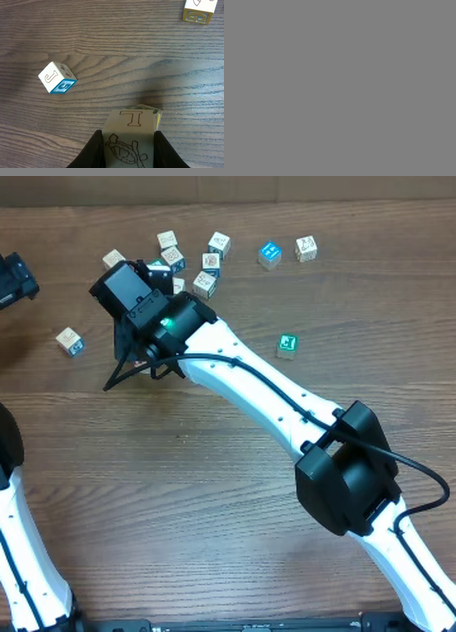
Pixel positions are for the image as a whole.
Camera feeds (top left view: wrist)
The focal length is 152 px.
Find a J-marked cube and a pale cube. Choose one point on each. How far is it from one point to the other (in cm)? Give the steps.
J-marked cube: pixel (57, 77), depth ≈ 19.0 cm
Pale cube: pixel (130, 126), depth ≈ 8.7 cm
Offset in the image plane ≈ 9.9 cm
Depth offset = 19.0 - 8.7 = 10.3 cm
Total distance = √(offset in the image plane² + depth offset²) = √(9.9² + 10.3²) = 14.3 cm
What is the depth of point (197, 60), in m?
0.178
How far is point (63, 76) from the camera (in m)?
0.191
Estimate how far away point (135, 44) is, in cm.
19.9
